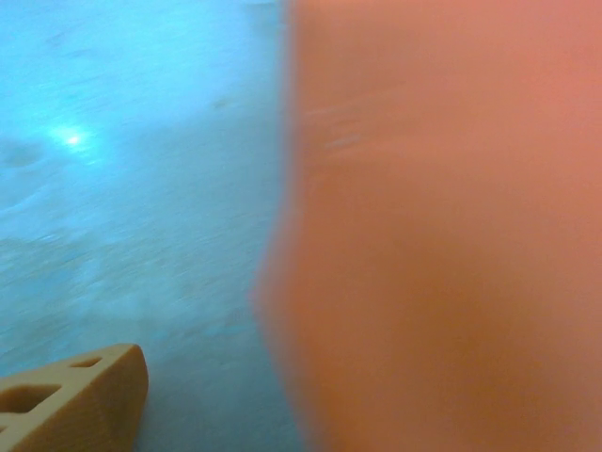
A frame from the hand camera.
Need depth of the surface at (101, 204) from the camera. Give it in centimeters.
12.1 cm.
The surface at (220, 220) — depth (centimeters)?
11.6 cm.
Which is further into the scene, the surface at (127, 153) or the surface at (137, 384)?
The surface at (127, 153).
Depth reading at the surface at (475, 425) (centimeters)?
9.0 cm.
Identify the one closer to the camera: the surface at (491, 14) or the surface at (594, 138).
The surface at (594, 138).
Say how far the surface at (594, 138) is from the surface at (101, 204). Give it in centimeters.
16.5 cm.
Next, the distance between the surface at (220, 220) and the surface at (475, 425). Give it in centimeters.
8.9 cm.
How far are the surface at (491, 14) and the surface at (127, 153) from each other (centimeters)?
15.0 cm.
